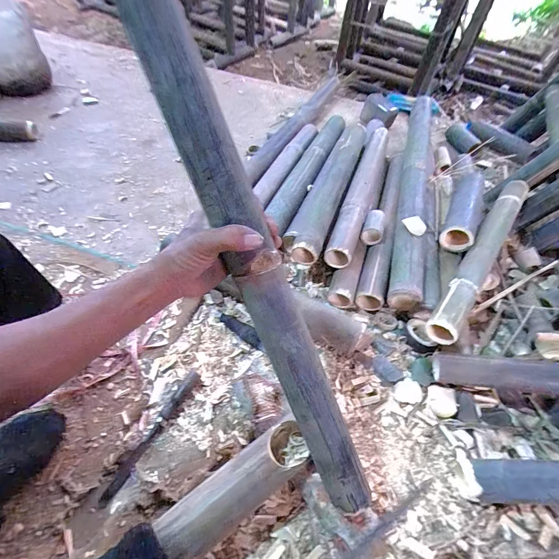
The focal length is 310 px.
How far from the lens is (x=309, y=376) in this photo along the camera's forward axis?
381 millimetres

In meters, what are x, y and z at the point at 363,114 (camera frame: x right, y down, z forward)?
(0.356, -0.697, 1.317)

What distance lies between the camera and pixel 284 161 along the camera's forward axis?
1.024 m

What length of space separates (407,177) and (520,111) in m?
0.790

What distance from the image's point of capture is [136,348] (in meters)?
0.656

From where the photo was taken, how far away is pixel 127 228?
34.01 inches

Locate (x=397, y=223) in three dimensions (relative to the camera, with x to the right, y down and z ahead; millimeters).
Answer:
(311, -147, 820)

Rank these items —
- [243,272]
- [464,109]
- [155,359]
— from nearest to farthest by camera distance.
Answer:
1. [243,272]
2. [155,359]
3. [464,109]

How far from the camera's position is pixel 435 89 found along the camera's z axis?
6.997 feet

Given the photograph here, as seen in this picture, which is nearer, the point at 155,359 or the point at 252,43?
the point at 155,359

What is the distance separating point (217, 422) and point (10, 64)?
144.8 centimetres

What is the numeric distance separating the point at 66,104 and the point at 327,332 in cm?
131.2

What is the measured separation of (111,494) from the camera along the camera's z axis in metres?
0.508

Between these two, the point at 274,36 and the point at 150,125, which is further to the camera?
the point at 274,36

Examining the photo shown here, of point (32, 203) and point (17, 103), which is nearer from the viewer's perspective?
point (32, 203)

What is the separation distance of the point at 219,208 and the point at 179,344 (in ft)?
1.418

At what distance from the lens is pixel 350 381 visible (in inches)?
25.59

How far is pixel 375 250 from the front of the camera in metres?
0.805

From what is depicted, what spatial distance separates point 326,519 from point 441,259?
64.4 centimetres

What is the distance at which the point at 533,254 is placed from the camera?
87.3 cm

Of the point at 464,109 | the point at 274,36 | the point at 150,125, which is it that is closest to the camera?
the point at 150,125

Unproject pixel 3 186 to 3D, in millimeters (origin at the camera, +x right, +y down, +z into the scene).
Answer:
(-811, -274, 918)

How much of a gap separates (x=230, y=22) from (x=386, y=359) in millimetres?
2526
